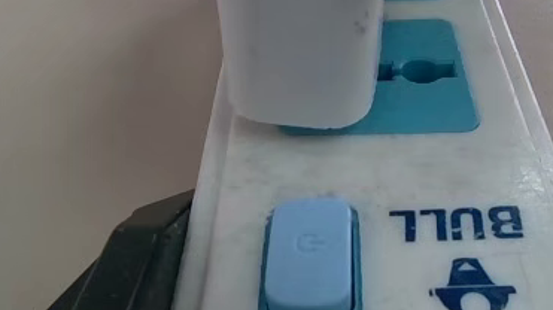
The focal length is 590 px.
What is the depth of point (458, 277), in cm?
7.4
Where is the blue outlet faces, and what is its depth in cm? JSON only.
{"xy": [415, 81], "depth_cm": 11.0}
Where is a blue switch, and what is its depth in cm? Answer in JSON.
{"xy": [312, 264], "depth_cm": 7.4}
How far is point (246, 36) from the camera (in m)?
0.080
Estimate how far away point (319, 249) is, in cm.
7.5
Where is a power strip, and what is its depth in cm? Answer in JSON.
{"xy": [437, 252], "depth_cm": 7.7}
